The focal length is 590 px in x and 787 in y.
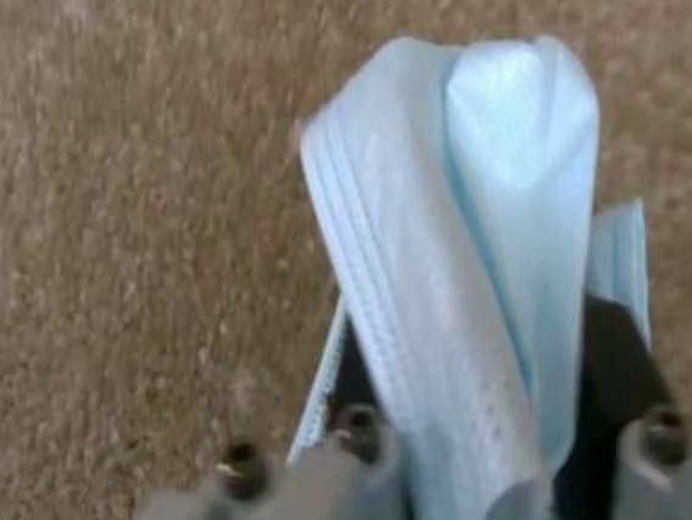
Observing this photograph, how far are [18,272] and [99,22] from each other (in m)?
0.050

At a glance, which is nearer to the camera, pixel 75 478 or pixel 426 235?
pixel 426 235

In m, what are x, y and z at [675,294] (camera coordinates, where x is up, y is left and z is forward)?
(-0.006, -0.078, 0.130)

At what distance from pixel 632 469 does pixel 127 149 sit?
124mm

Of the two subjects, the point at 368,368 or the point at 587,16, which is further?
the point at 587,16

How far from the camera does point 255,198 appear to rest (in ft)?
0.469

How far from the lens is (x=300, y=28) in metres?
0.152

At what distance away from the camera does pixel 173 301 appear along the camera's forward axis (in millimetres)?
140

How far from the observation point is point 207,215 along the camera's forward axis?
14.3cm

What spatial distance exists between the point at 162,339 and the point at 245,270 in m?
0.022

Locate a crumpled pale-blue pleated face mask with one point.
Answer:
[477,242]

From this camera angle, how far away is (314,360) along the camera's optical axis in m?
0.133

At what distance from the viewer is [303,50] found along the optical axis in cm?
15.0

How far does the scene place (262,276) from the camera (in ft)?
0.455

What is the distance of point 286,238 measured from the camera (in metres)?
0.140

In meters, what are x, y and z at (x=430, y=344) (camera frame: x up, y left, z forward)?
(-0.010, -0.013, 0.091)

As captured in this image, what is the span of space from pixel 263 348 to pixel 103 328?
0.036 meters

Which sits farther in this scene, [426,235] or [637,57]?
[637,57]
